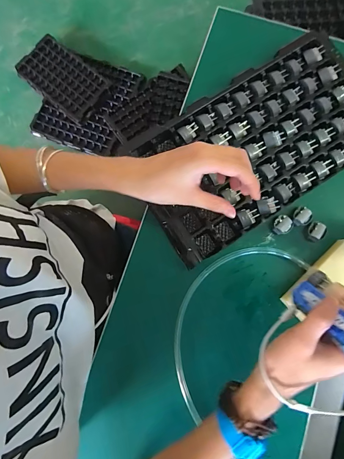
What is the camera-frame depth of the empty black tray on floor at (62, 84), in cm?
120.2
